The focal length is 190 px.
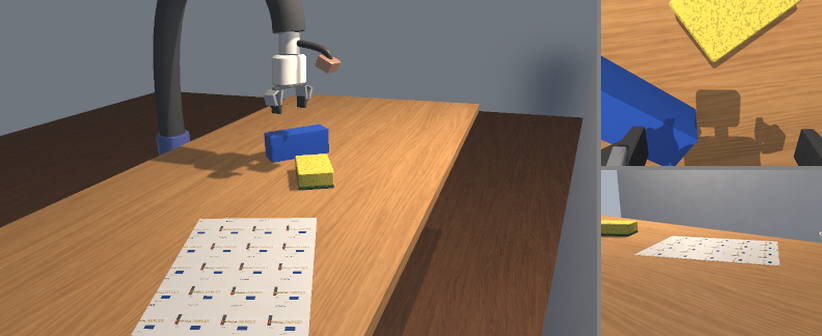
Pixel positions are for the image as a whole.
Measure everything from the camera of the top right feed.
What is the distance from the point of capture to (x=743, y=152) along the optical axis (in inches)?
12.03

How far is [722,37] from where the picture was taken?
0.188 metres

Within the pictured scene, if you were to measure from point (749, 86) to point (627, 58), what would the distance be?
0.509 feet

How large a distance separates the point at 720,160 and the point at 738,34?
0.677 ft

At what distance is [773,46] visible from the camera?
236mm

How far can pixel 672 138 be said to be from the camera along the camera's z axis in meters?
0.202

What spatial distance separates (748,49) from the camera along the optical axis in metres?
0.235

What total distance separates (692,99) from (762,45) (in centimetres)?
11.0

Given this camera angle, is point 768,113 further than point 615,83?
Yes

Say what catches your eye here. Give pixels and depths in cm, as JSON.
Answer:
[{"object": "block", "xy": [622, 106], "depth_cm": 17.9}]

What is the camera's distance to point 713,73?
242mm

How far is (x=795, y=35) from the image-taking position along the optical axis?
0.234 m

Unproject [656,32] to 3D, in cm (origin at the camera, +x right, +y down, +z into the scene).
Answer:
(-6.1, -5.7, 21.3)

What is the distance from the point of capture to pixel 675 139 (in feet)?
0.668

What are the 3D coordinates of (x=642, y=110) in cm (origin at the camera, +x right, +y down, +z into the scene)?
(-6.8, 2.6, 18.7)

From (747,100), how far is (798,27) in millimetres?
108

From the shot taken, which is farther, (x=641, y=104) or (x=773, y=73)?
(x=773, y=73)
